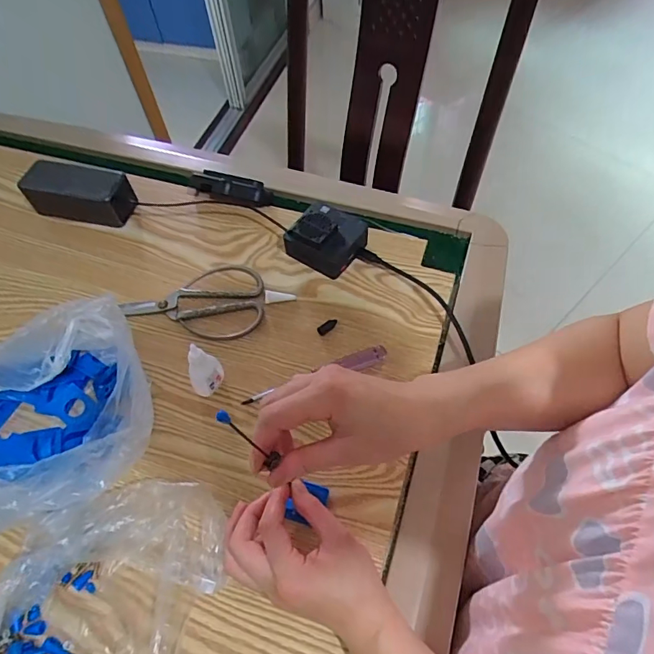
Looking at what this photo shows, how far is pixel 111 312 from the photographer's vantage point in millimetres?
423

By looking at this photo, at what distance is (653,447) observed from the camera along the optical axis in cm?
25.1

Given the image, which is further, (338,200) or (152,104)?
(152,104)

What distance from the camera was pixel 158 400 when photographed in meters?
0.474

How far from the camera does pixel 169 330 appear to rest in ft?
1.693

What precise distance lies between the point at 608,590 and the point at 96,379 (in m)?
0.458

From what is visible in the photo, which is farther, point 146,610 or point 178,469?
point 178,469

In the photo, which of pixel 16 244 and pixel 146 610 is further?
pixel 16 244

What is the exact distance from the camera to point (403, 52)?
2.698 feet

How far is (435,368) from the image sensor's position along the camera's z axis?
0.515m

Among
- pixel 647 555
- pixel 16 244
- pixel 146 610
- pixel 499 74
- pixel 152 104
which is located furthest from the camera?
pixel 152 104

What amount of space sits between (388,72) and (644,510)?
0.790 metres

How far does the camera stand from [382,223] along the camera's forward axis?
0.600m

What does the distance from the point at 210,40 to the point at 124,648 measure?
2.177 meters

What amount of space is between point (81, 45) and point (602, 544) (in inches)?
56.17

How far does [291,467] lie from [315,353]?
205mm

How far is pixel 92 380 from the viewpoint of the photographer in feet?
1.570

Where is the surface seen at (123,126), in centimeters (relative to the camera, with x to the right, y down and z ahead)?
(-58.5, -57.6, 133.9)

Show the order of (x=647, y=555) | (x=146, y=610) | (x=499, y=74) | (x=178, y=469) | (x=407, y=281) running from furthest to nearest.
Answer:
1. (x=499, y=74)
2. (x=407, y=281)
3. (x=178, y=469)
4. (x=146, y=610)
5. (x=647, y=555)

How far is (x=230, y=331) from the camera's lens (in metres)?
0.512

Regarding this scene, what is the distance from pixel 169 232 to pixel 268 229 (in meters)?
0.127

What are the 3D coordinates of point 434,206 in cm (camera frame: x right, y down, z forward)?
(14.3, -16.0, 61.8)

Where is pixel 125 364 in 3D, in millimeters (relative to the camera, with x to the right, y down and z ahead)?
(-189, 35, 439)
